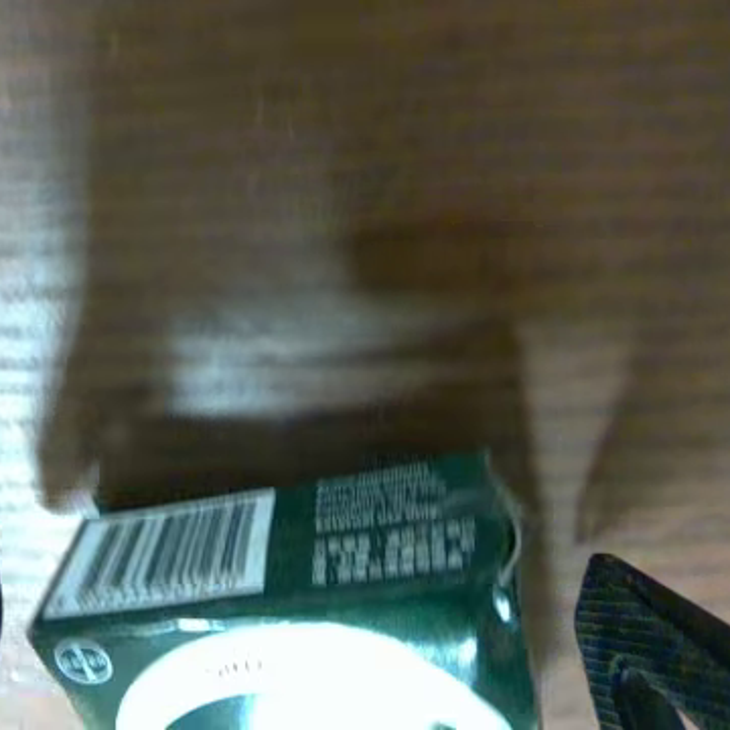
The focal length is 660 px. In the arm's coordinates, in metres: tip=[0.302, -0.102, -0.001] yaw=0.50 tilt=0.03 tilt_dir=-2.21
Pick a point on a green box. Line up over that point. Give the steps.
Green box: pixel (295, 558)
Spot straight below the gripper: (286, 603)
Offset right in the image: about 0.001 m
Offset up in the image: about 0.017 m
Image right, in the arm's axes = (cos(yaw), sin(yaw)) = (cos(0.50), sin(0.50)) = (0.878, 0.479)
Image up, in the arm's axes = (-sin(yaw), cos(yaw)) = (-0.479, 0.878)
Move = offset right * image right + offset up * image up = 0.001 * (0.878, 0.479) + 0.017 * (-0.479, 0.878) = (-0.007, 0.015) m
New position = tip + move = (0.302, -0.102) + (-0.007, 0.015) = (0.295, -0.087) m
Distance to move = sqrt((-0.007)^2 + 0.015^2) = 0.017 m
Lined up before moving (within 0.02 m)? 0.017 < 0.02, so yes
